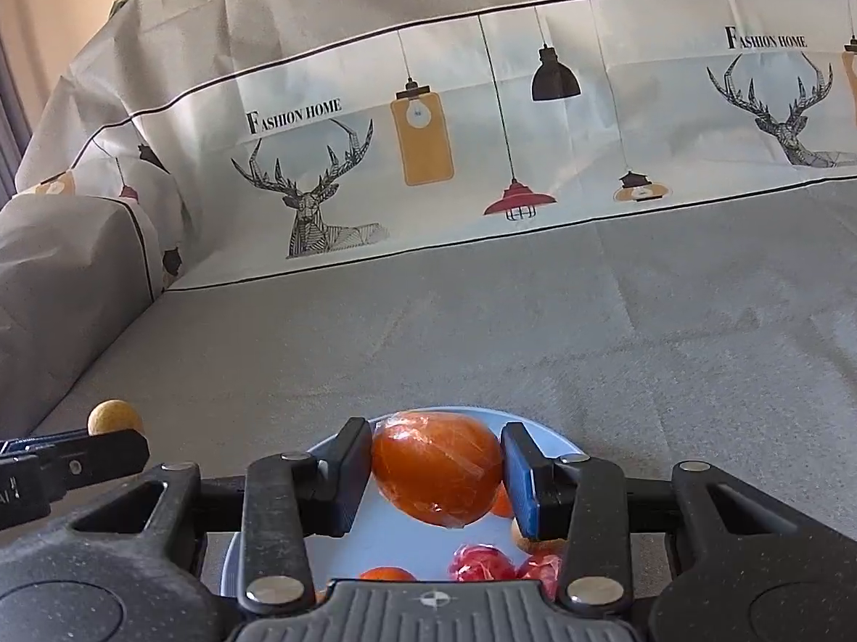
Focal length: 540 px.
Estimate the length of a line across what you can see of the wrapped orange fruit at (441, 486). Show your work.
Physical size ≈ 2.9 cm
Edge pixels: (441, 412), (441, 527)
Size in pixels = 527 - 412 = 115 px
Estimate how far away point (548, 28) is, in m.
0.568
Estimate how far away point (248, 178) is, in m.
0.668
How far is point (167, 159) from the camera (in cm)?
64.8
